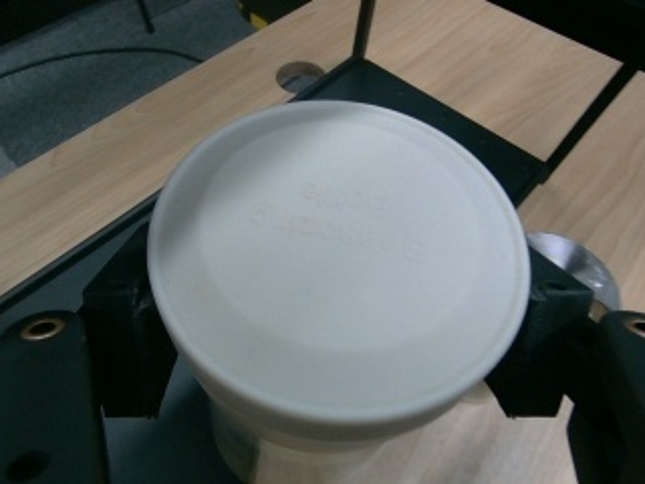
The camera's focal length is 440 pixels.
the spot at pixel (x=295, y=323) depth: 68 millimeters
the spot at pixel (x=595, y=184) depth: 394 millimeters
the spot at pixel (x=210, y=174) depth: 84 millimeters
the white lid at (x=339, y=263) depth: 76 millimeters
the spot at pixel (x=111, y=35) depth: 1672 millimeters
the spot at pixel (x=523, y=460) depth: 262 millimeters
